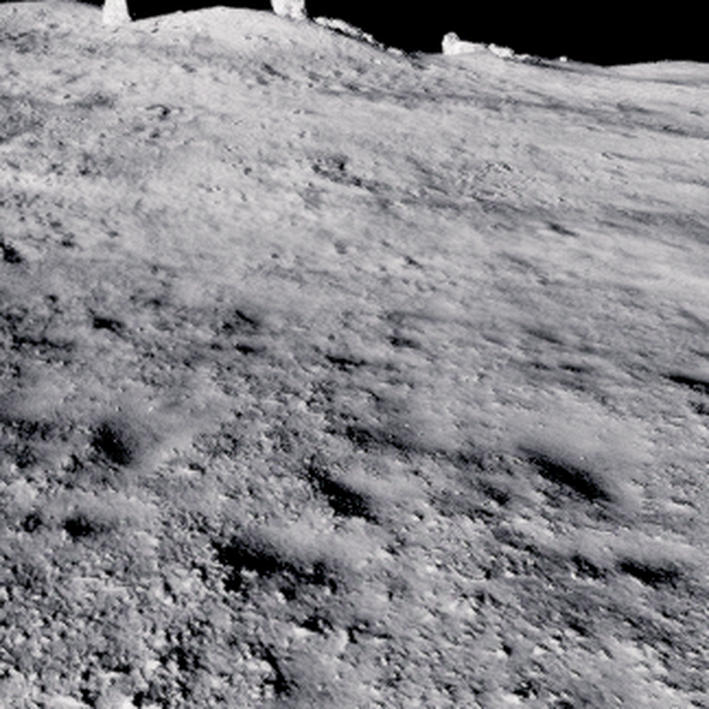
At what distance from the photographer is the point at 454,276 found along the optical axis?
1269cm

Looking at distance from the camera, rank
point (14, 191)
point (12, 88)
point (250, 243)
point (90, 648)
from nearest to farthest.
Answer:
point (90, 648)
point (250, 243)
point (14, 191)
point (12, 88)

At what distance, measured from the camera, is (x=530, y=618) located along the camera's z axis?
167 inches

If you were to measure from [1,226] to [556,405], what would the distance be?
13308mm

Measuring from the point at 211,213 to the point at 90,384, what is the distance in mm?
9881

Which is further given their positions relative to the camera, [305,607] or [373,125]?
[373,125]

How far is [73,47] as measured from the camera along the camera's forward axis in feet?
152

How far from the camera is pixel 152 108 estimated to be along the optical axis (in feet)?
98.4

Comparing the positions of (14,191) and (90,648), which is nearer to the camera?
(90,648)

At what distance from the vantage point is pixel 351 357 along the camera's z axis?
29.0 ft

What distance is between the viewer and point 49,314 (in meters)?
10.5

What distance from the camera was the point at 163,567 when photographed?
4800mm

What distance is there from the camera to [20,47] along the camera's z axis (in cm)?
4596

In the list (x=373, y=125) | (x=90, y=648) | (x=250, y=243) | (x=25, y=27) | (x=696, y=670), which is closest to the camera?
(x=696, y=670)

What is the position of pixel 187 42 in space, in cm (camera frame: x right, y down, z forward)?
(-1040, -1944, 4790)

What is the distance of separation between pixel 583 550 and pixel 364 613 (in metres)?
1.74

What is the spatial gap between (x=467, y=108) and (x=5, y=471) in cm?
2887

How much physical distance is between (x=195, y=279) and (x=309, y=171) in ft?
31.9

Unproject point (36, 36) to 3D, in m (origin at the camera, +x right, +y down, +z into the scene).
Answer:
(-21.85, -21.68, 53.17)

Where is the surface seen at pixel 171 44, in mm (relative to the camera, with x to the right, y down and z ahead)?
(-11269, -19123, 47509)

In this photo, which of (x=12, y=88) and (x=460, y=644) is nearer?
(x=460, y=644)

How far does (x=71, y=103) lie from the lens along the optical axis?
3054 cm

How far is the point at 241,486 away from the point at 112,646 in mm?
1926
